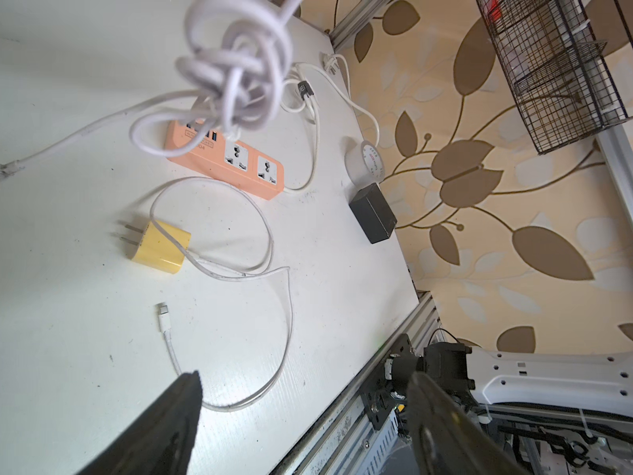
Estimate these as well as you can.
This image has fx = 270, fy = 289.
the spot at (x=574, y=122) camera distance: 0.49 m
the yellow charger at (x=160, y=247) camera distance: 0.25 m
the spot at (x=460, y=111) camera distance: 0.64 m
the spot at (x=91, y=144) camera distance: 0.25 m
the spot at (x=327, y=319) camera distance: 0.43 m
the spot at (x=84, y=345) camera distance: 0.21 m
